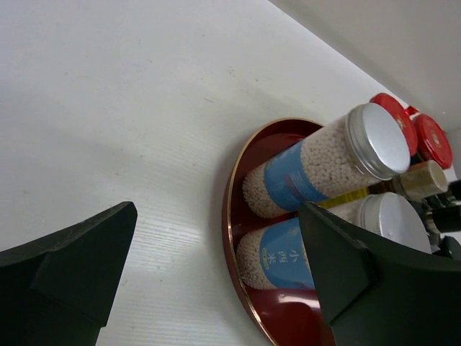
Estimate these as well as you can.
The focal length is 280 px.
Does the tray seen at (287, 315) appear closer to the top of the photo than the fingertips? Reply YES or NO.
NO.

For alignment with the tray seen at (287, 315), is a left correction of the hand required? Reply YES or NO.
NO

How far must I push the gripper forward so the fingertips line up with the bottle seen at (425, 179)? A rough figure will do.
2 inches or so.

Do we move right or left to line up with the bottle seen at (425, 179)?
Right!

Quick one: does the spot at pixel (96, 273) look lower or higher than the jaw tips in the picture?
The spot at pixel (96, 273) is lower in the picture.

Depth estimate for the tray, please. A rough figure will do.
The depth is 11 inches.

